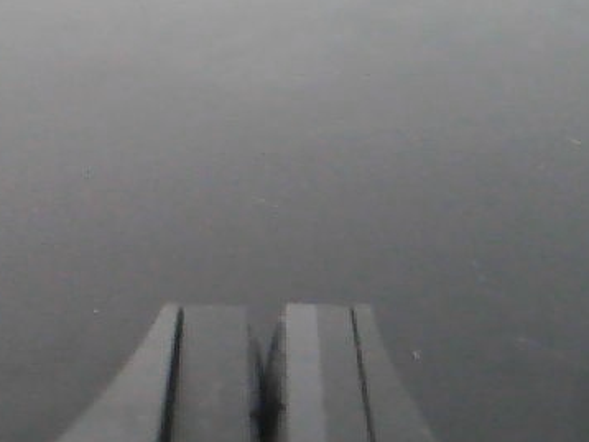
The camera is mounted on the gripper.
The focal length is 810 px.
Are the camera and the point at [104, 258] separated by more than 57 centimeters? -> No.
